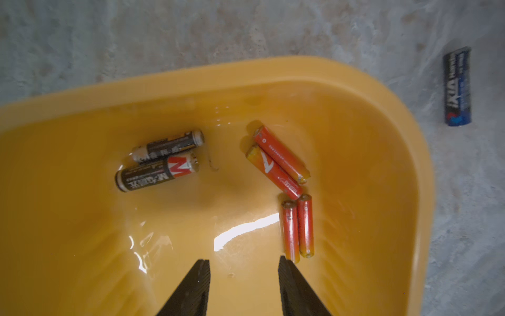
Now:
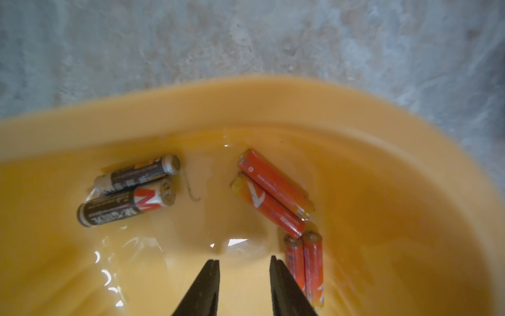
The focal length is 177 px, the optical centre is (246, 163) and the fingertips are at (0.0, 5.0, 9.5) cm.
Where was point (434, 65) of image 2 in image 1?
[396, 68]
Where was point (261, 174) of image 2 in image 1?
[272, 145]
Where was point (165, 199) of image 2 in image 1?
[194, 166]
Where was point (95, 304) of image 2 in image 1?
[121, 265]
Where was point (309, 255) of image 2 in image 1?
[302, 214]
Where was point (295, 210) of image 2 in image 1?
[295, 176]
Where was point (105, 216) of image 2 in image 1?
[141, 180]
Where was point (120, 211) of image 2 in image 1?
[155, 176]
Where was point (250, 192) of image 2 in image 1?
[263, 159]
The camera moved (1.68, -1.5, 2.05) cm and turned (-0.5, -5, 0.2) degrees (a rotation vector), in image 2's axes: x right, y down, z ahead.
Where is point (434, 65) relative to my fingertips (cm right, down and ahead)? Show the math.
In image 1: (396, 68)
Lens distortion: small
Without the rotation = (396, 68) rotated by (0.5, 5, -0.2) degrees = (425, 57)
Parallax in x = 425 - 434 = -9 px, too small to triangulate
Depth by eye ≈ 7.6 cm
Right of the camera ≈ 8.1 cm
Down from the camera ≈ -3.9 cm
From the fingertips = (right, down, depth) - fingertips = (8.1, -3.9, 7.6) - (0.0, 5.0, 9.5) = (8.1, -8.9, -1.9) cm
Between the fingers? no
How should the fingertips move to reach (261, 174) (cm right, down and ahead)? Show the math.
In image 1: (272, 145)
Lens distortion: small, but non-square pixels can throw off triangulation
Depth by eye ≈ 8.3 cm
Right of the camera = (x - centre x) * depth / focal length = (261 - 246) * 8.3 / 177 = 0.7 cm
Down from the camera = (y - centre y) * depth / focal length = (174 - 163) * 8.3 / 177 = 0.5 cm
From the fingertips = (right, down, depth) - fingertips = (0.7, 0.5, 8.3) - (0.0, 5.0, 9.5) = (0.7, -4.5, -1.2) cm
Between the fingers? no
